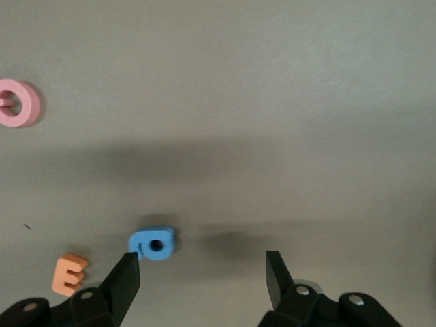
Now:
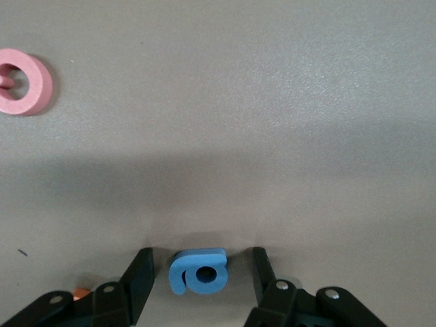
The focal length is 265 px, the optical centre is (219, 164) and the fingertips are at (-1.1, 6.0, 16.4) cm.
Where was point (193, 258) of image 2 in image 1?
[147, 233]
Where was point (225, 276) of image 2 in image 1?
[171, 247]
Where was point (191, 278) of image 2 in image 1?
[146, 248]
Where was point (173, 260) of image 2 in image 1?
[132, 234]
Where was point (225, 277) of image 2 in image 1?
[170, 248]
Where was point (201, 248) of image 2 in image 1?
[155, 226]
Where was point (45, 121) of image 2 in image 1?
[38, 130]
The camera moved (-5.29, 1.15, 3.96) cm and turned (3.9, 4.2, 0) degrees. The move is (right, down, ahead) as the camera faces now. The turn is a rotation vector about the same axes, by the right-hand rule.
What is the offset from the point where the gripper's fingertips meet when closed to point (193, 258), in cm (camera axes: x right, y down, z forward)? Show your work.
Same point in image 1: (147, 233)
Lens distortion: small
Without the rotation = (147, 233) rotated by (-3.9, -4.2, 0) degrees = (124, 255)
Parallax in x = 124 − 193 = -69 px
Pixels from centre = 124 − 219 = -95 px
Depth = (focal length × move right − pixels from centre × move ahead) ÷ parallax = (265 × (-5.29) − (-95) × 3.96) ÷ (-69) = (-1401.85 − (-376.2)) ÷ (-69) = -1025.65 ÷ (-69) = 14.9 cm
Right of the camera = (x − centre x) × depth ÷ focal length = (193 − 219) × 14.9 ÷ 265 = -1.5 cm
Down from the camera = (y − centre y) × depth ÷ focal length = (258 − 164) × 14.9 ÷ 265 = 5.3 cm
From the fingertips = (right, down, depth) − fingertips = (-1.5, 5.3, 14.9) − (-1.1, 6.0, 16.4) = (-0.4, -0.7, -1.5) cm
Between the fingers? yes
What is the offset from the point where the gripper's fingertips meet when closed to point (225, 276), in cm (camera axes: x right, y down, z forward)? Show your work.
Same point in image 1: (171, 247)
Lens distortion: small
Without the rotation = (171, 247) rotated by (-3.9, -4.2, 0) degrees = (149, 269)
Parallax in x = 149 − 225 = -76 px
Pixels from centre = 149 − 219 = -70 px
Depth = (focal length × move right − pixels from centre × move ahead) ÷ parallax = (265 × (-5.29) − (-70) × 3.96) ÷ (-76) = (-1401.85 − (-277.2)) ÷ (-76) = -1124.65 ÷ (-76) = 14.8 cm
Right of the camera = (x − centre x) × depth ÷ focal length = (225 − 219) × 14.8 ÷ 265 = 0.3 cm
Down from the camera = (y − centre y) × depth ÷ focal length = (276 − 164) × 14.8 ÷ 265 = 6.3 cm
From the fingertips = (right, down, depth) − fingertips = (0.3, 6.3, 14.8) − (-1.1, 6.0, 16.4) = (1.4, 0.3, -1.6) cm
Between the fingers? yes
